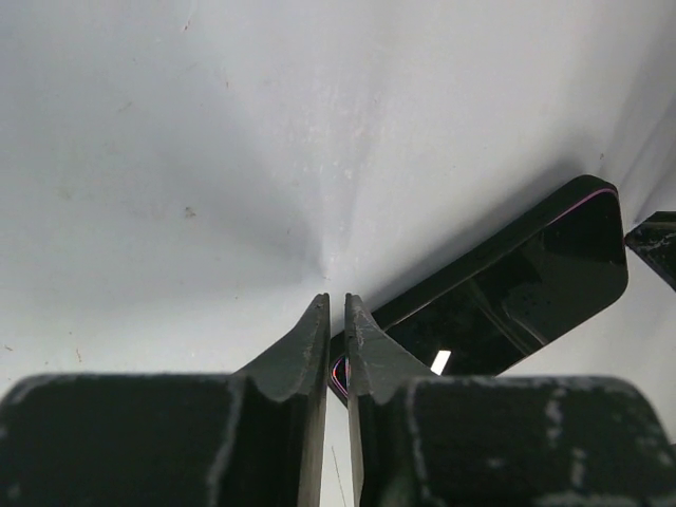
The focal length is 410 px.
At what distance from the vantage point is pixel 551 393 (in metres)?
0.032

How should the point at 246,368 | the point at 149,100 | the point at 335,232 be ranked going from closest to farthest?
the point at 246,368 → the point at 149,100 → the point at 335,232

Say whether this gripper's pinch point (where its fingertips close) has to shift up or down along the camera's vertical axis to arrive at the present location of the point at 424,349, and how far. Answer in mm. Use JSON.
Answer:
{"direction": "down", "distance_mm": 25}

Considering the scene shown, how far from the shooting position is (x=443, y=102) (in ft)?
0.478

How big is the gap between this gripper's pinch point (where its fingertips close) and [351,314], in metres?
0.027

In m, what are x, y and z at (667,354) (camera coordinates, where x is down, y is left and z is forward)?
(0.076, -0.239, 0.288)

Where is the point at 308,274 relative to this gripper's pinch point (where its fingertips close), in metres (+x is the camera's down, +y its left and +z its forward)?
(-0.009, 0.009, 0.006)

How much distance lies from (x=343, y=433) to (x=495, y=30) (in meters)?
0.185

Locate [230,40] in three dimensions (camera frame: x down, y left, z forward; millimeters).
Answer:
(-60, 30, 115)

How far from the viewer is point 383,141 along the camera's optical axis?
0.472ft

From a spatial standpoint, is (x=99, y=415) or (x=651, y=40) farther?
(x=651, y=40)

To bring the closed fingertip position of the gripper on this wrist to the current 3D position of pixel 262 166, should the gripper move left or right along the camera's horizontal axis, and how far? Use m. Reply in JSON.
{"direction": "left", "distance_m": 0.023}

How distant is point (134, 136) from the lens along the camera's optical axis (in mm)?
117

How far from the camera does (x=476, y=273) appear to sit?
17.0 centimetres

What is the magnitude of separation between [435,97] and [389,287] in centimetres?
7.6

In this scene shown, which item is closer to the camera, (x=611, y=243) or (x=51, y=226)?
(x=51, y=226)

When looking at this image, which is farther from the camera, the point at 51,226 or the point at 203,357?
the point at 203,357

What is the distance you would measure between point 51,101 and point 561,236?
190 millimetres

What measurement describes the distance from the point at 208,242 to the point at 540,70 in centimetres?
13.8

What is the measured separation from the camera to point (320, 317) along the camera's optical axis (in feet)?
0.390

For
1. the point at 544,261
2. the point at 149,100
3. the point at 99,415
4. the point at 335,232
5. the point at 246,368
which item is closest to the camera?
the point at 99,415

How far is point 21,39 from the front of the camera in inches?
3.92

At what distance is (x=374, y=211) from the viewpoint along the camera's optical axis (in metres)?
0.154

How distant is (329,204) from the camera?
14.7 centimetres

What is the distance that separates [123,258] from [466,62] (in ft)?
0.438

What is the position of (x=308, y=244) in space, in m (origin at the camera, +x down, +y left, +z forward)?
(-0.002, 0.011, 0.150)

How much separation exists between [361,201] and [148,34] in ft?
0.272
